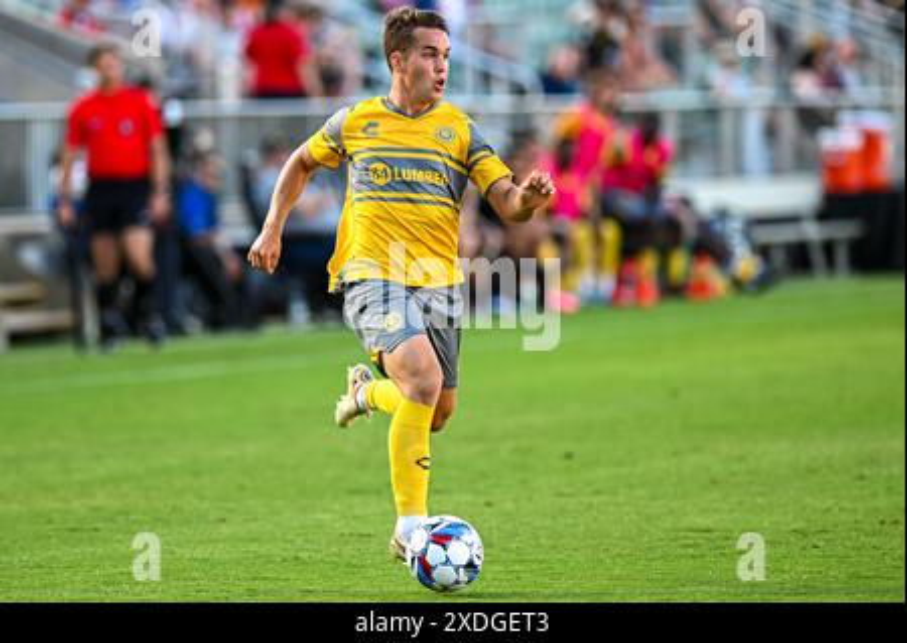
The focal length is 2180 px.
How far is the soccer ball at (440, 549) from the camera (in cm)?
828.9
